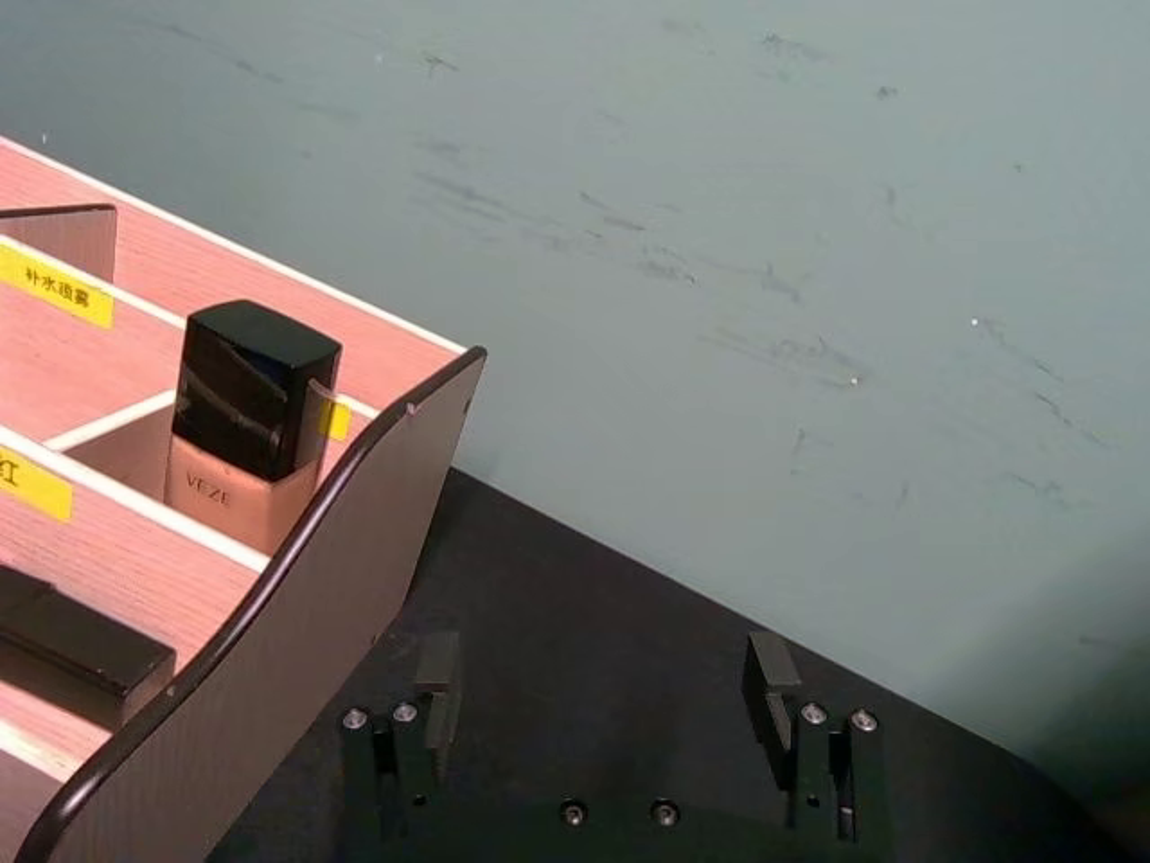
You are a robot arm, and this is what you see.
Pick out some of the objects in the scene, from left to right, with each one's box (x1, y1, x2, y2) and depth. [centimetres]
1. wooden organizer box: [0, 138, 485, 863]; 23.9 cm
2. foundation bottle with black cap: [165, 300, 341, 554]; 19.9 cm

